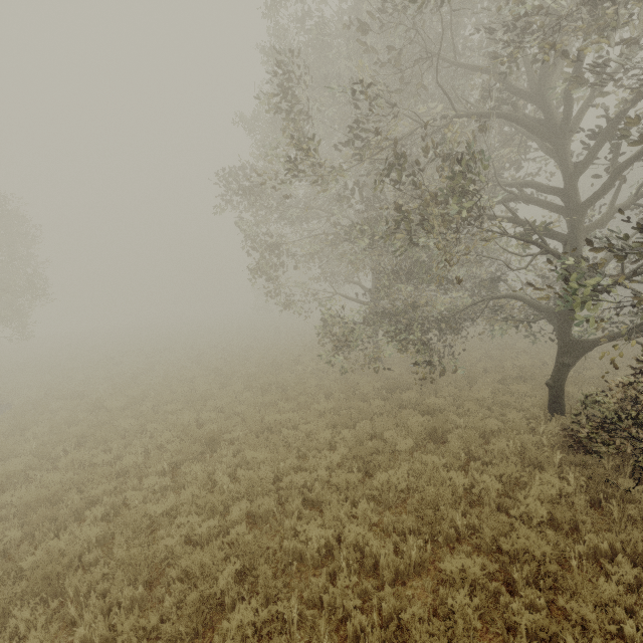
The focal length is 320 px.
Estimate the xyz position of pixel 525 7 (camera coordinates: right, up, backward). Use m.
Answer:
(3.53, 5.42, -5.55)

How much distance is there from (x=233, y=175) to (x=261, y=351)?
1224cm

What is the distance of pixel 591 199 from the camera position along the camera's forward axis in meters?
8.02

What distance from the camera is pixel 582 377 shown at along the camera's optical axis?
11891 millimetres

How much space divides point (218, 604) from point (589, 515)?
6.76 metres

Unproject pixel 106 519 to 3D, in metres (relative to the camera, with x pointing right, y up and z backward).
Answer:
(-4.64, -4.29, -6.96)

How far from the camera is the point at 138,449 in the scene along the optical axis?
9539 mm

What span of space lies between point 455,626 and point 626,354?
1655 centimetres

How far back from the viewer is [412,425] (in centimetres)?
905

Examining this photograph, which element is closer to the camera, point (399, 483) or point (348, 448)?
point (399, 483)

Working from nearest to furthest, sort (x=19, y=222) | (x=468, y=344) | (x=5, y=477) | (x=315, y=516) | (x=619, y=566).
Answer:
1. (x=619, y=566)
2. (x=315, y=516)
3. (x=5, y=477)
4. (x=468, y=344)
5. (x=19, y=222)

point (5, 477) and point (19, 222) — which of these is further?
point (19, 222)

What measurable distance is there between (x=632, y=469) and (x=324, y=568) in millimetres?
6356

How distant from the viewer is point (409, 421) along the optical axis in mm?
9094

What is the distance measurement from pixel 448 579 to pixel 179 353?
2254 centimetres

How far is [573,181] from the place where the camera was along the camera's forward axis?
26.9ft

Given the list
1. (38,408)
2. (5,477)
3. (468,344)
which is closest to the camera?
(5,477)

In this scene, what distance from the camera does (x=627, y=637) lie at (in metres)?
3.92

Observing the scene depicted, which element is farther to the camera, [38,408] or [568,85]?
[38,408]

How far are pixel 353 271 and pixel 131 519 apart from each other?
1590 cm

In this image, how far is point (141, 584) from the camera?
5078 mm

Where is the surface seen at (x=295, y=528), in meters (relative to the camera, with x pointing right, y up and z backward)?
(-0.49, -3.94, -6.11)

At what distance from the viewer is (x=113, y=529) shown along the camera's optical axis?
19.8 feet
